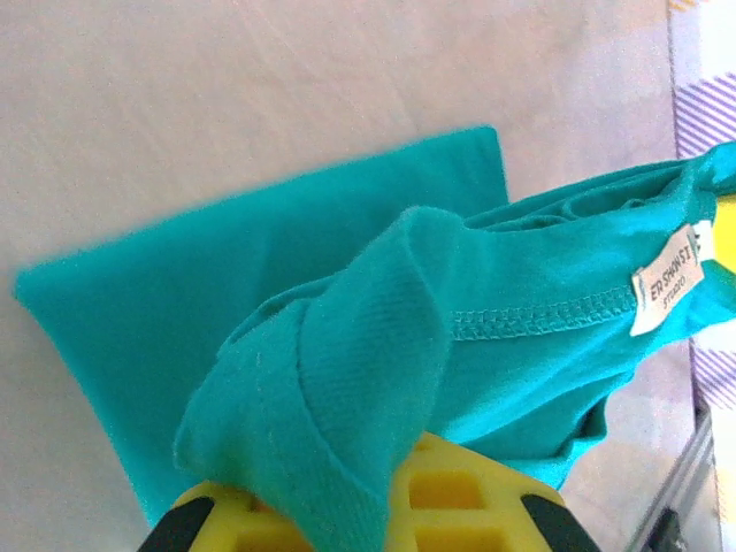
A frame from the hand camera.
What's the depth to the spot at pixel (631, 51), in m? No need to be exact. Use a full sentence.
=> Along the camera's viewing axis, the spot at pixel (631, 51) is 0.43m out.
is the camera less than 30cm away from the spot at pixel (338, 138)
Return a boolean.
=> true
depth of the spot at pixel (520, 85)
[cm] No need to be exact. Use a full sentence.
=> The spot at pixel (520, 85) sits 28cm from the camera.
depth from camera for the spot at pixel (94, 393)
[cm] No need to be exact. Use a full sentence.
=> The range from the camera to the spot at pixel (94, 393) is 12cm.
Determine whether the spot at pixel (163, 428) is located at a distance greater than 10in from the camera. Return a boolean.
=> false
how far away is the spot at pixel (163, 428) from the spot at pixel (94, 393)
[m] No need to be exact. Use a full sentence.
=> The direct distance between the spot at pixel (94, 393) and the spot at pixel (163, 428) works out to 0.02m.
